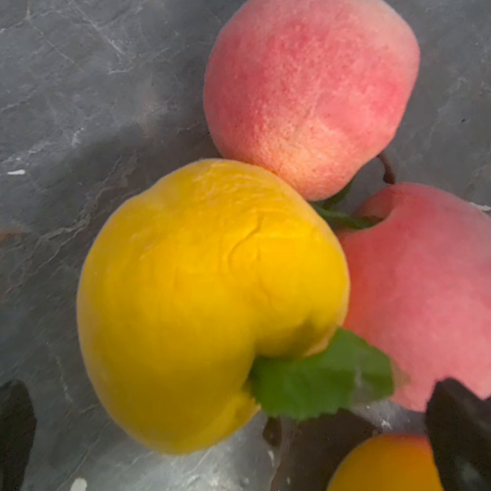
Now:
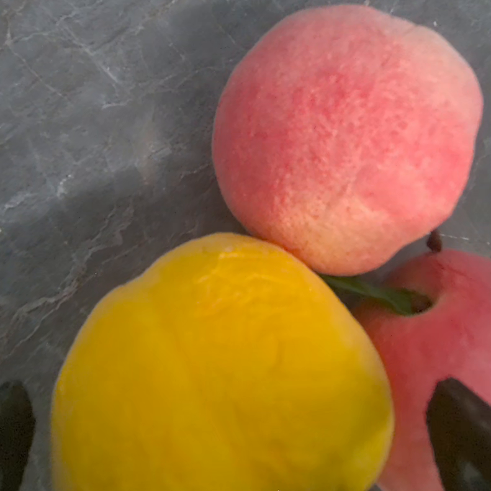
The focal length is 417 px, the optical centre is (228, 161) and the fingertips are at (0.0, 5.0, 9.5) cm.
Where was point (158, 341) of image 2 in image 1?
[166, 216]
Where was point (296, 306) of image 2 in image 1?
[271, 194]
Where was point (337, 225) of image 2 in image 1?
[304, 143]
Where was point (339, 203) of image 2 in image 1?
[304, 124]
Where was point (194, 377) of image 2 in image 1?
[196, 239]
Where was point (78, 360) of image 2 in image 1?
[101, 243]
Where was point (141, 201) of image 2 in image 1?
[143, 151]
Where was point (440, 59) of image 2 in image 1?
[382, 16]
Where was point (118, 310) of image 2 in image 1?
[131, 206]
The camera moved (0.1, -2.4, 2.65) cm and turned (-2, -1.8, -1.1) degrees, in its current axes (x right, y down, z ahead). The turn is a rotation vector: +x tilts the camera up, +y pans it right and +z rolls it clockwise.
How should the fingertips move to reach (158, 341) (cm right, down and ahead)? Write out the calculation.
In image 1: (166, 216)
Lens distortion: small
Corrected for the turn = (166, 216) rotated by (2, 1.8, 1.1) degrees = (179, 200)
Shift in y = 200 - 341 = -141 px
Pixels from centre = 200 - 161 = 39 px
Depth = (focal length * move down - pixels from centre * move ahead) / shift = (417 * (-2.4) - 39 * 2.65) / (-141) = (-1000.8 - 103.35) / (-141) = -1104.15 / (-141) = 7.8 cm
Right of the camera: about -1.3 cm
Down from the camera: about 3.2 cm
Offset = (right, down, depth) - fingertips = (-1.3, 3.2, 7.8) - (0.0, 5.0, 9.5) = (-1.3, -1.8, -1.7) cm
If I closed now, would that point be between the fingertips? no
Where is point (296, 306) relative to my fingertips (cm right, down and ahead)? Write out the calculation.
In image 1: (271, 194)
Lens distortion: small
Corrected for the turn = (271, 194) rotated by (2, 1.8, 1.1) degrees = (284, 180)
Shift in y = 180 - 306 = -126 px
Pixels from centre = 180 - 161 = 19 px
Depth = (focal length * move down - pixels from centre * move ahead) / shift = (417 * (-2.4) - 19 * 2.65) / (-126) = (-1000.8 - 50.35) / (-126) = -1051.15 / (-126) = 8.3 cm
Right of the camera: about 1.4 cm
Down from the camera: about 2.7 cm
Offset = (right, down, depth) - fingertips = (1.4, 2.7, 8.3) - (0.0, 5.0, 9.5) = (1.4, -2.3, -1.2) cm
If I closed now, would that point be between the fingertips? no
